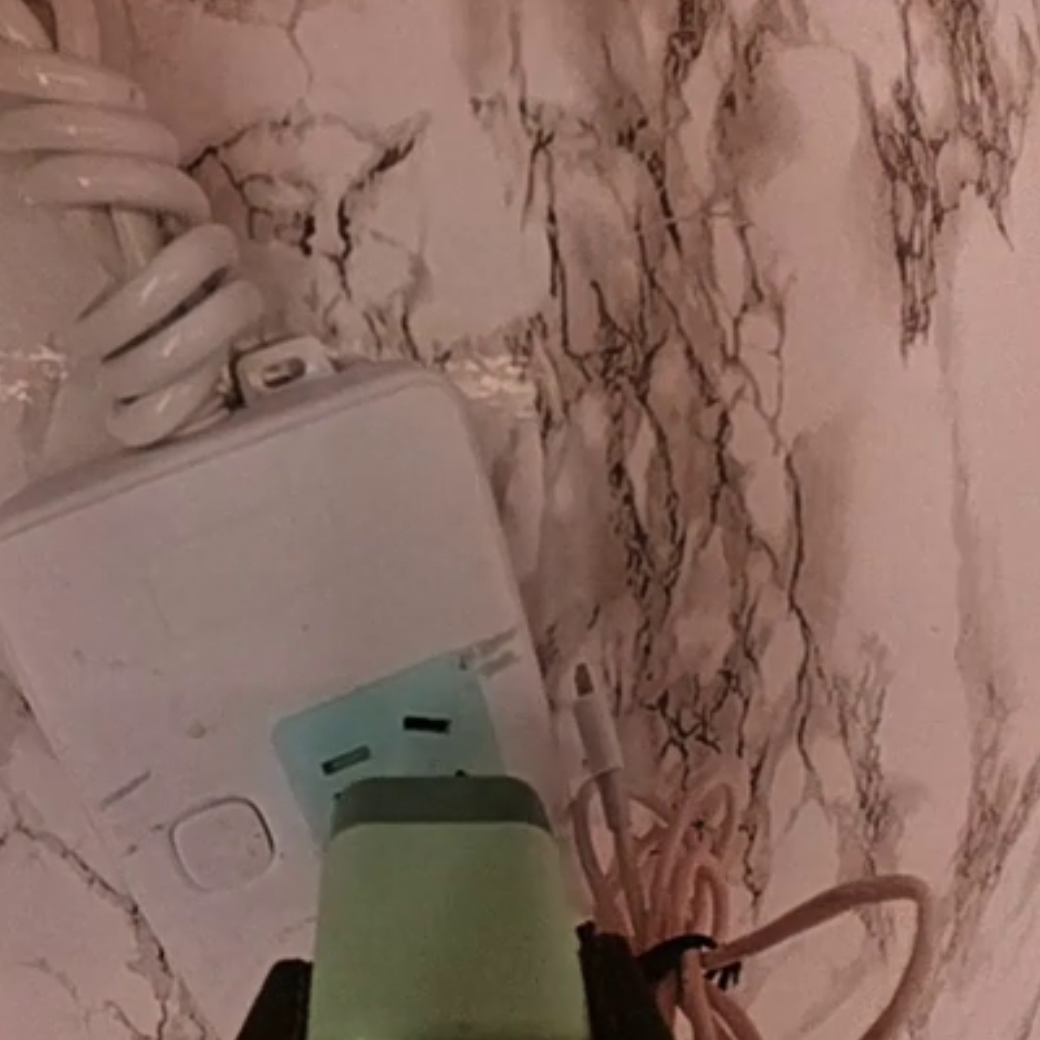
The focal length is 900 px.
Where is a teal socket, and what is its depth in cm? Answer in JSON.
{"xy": [419, 721], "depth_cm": 14.2}
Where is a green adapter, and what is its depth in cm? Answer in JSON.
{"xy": [448, 1020], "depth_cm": 7.0}
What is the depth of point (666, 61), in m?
0.163
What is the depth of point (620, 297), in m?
0.171
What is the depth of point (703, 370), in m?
0.180
